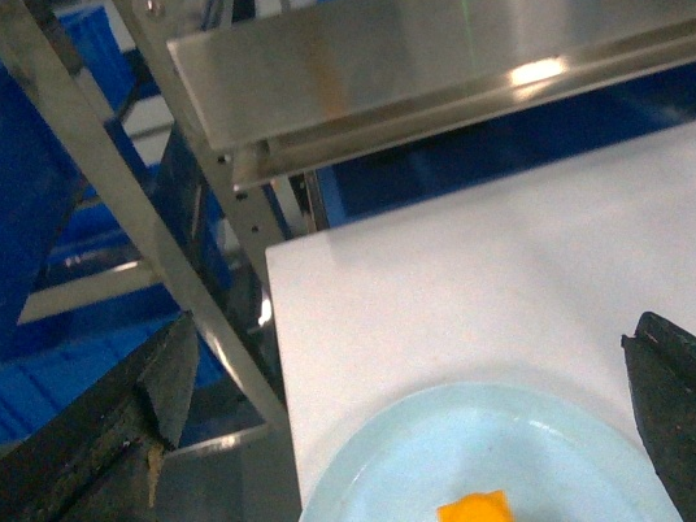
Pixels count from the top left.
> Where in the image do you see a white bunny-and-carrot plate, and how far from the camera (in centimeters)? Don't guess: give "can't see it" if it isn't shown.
can't see it
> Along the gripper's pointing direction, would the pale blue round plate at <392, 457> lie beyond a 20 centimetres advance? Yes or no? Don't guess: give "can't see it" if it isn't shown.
no
